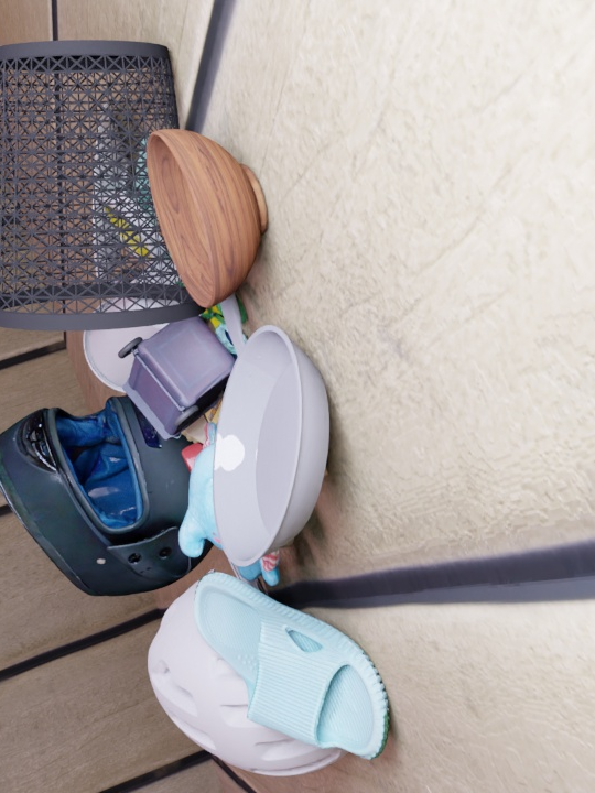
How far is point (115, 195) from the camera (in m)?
1.236
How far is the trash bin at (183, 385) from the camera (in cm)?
105.9
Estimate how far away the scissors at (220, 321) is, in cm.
103.4
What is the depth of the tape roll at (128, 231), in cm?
113.3
